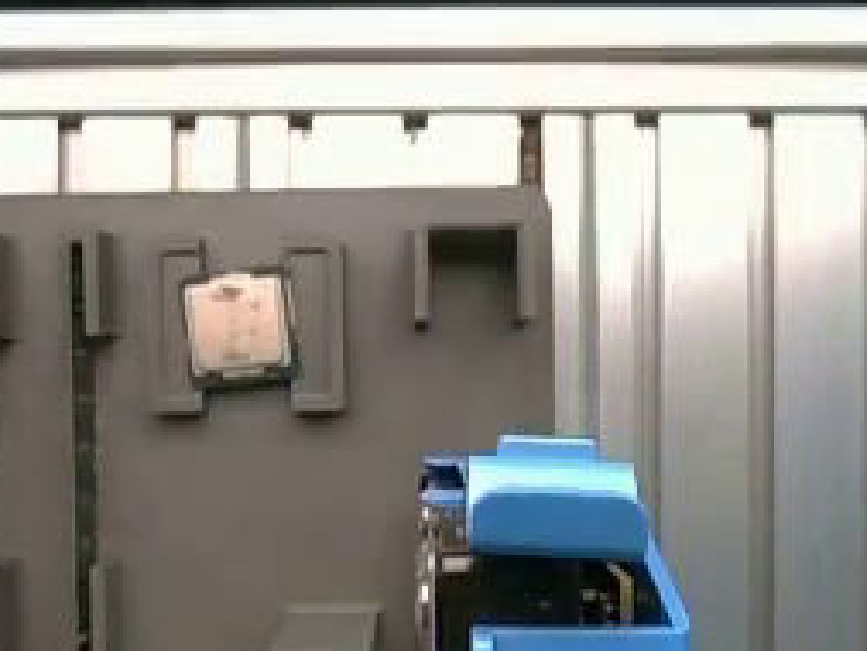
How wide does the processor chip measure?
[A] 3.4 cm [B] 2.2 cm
[A]
